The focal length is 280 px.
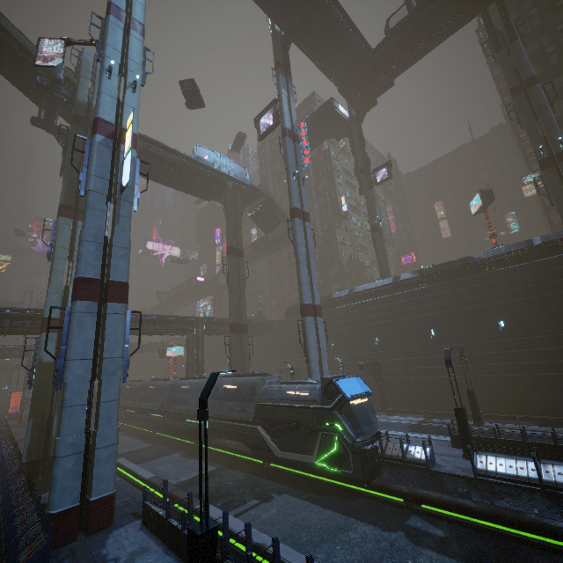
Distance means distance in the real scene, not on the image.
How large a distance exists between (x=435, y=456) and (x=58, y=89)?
40286 mm

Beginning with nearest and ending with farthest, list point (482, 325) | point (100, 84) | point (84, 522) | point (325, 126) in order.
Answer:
point (84, 522), point (100, 84), point (482, 325), point (325, 126)

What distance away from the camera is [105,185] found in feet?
47.5

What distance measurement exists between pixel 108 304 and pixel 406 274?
2873 centimetres

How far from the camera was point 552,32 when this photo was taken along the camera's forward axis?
1312 inches

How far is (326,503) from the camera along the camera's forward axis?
1380 centimetres

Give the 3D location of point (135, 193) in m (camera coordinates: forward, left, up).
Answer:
(15.82, 8.18, 4.97)

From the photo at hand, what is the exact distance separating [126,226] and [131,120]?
19.1ft

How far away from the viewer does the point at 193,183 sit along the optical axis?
35312mm

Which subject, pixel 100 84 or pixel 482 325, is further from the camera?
pixel 482 325

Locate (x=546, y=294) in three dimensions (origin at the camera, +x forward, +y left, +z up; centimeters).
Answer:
(2245, -2116, -102)

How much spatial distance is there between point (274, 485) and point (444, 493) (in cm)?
896

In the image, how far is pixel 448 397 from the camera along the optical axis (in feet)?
86.9

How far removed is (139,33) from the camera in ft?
60.5

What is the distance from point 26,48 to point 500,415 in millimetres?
50515

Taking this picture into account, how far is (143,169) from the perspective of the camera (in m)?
31.9

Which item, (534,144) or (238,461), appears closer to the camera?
(238,461)

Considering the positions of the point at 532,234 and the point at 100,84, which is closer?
the point at 100,84

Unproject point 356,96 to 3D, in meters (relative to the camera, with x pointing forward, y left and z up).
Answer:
(39.41, -10.53, 25.92)

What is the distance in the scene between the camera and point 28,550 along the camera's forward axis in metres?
9.34

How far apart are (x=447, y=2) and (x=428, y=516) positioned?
45.5m

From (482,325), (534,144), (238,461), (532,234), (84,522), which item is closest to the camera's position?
(84,522)

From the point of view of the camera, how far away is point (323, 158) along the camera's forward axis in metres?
57.1
